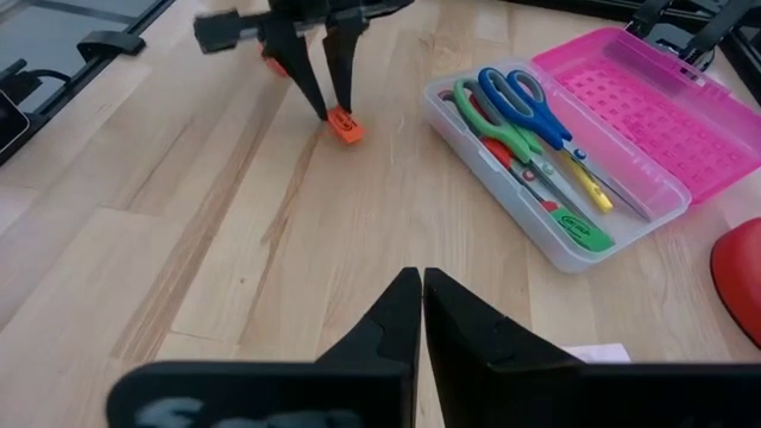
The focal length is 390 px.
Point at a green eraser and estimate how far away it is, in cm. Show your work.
Pixel: (585, 232)
Opposite edges: (552, 212), (606, 248)
Span in the image = √((606 - 552)² + (248 - 212)²) = 65 px
True span ≈ 4.5 cm
Distance = focal length × true span / span in the image = 390 × 4.5 / 65 = 27.0 cm
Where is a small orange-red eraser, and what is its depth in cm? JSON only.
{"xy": [347, 128], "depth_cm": 34.5}
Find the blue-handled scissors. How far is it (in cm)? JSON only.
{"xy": [516, 95], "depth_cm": 34.6}
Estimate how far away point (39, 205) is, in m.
0.283
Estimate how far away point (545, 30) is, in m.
0.513
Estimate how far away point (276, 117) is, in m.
0.363
